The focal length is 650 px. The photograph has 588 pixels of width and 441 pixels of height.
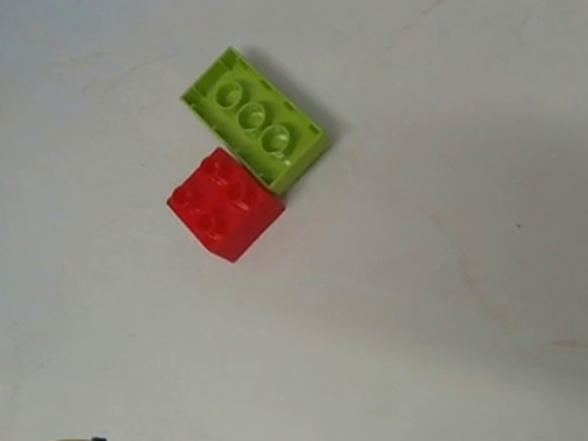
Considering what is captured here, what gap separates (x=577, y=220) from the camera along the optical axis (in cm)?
22.2

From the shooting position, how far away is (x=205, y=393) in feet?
0.85

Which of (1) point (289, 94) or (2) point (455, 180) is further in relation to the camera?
(1) point (289, 94)

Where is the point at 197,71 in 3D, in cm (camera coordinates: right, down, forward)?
(-4.3, -6.8, 30.7)

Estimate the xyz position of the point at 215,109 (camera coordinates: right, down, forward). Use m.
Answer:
(-0.033, -0.047, 0.286)

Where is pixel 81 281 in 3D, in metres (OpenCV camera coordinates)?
(-0.092, 0.027, 0.298)

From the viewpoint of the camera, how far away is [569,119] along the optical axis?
23.4 centimetres

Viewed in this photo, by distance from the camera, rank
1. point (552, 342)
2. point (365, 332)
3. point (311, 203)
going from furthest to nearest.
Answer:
point (311, 203) > point (365, 332) > point (552, 342)

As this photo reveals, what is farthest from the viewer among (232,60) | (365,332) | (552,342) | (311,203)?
(232,60)

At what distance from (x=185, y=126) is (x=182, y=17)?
0.190 ft

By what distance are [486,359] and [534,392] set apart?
0.02 metres

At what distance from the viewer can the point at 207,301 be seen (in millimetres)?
271

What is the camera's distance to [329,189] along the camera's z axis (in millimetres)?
264

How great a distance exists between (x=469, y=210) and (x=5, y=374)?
0.697 feet

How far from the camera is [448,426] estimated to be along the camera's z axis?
0.721ft

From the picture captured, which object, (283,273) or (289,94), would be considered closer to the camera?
(283,273)

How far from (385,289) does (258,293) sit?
0.05 metres

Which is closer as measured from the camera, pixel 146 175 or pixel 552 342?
pixel 552 342

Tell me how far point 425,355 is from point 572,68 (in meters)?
0.12

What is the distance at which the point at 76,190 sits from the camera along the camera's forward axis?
0.31m

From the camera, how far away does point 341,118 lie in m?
0.27

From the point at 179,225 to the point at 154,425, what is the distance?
0.08 metres

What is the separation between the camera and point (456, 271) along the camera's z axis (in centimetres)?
23.4
